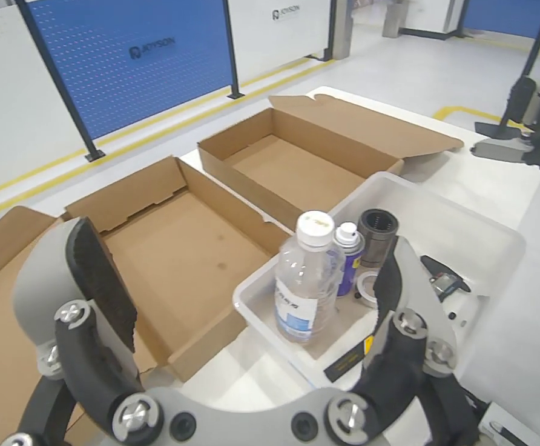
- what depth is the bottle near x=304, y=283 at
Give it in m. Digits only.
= 0.26
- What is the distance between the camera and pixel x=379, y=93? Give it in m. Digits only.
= 2.66
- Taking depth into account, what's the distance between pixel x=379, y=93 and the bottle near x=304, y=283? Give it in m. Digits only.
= 2.86
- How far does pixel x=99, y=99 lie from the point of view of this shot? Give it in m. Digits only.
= 2.04
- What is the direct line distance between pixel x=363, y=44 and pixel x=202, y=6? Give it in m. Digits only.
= 2.38
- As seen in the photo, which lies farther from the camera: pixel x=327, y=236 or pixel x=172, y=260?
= pixel x=172, y=260
